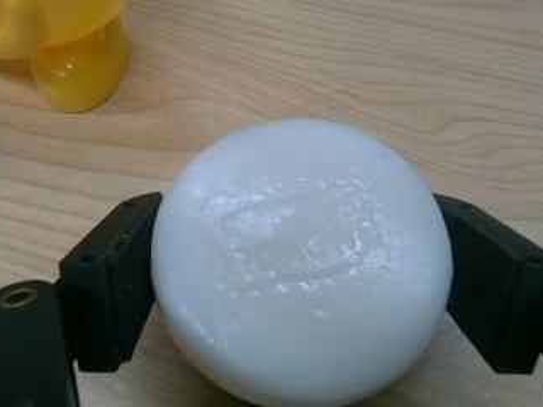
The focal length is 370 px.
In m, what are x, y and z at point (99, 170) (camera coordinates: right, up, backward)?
(-0.059, 0.011, -0.124)

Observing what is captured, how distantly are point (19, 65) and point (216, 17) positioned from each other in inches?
3.24

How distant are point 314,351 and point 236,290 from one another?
0.057 ft

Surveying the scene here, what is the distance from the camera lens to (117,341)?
69 millimetres

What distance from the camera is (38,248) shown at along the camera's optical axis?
11.1cm

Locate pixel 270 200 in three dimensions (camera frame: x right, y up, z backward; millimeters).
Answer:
(0, 0, -74)

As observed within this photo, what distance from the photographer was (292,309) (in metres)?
0.066

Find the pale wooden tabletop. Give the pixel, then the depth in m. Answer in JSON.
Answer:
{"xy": [496, 102], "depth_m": 0.139}

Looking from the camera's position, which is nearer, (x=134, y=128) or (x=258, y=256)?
(x=258, y=256)

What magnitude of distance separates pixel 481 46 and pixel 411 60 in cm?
3.1

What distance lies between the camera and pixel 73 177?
0.401 feet

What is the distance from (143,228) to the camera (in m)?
0.082

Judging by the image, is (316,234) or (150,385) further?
(150,385)

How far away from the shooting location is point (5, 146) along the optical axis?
0.127 metres

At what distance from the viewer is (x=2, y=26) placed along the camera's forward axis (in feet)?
0.312

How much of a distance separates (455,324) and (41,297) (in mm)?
92

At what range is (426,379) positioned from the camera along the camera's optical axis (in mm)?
98

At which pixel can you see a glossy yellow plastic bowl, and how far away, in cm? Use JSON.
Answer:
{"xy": [29, 43], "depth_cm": 10.1}

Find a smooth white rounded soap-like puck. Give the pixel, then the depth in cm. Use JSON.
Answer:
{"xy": [301, 262], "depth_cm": 6.9}

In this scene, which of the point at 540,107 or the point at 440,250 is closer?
the point at 440,250
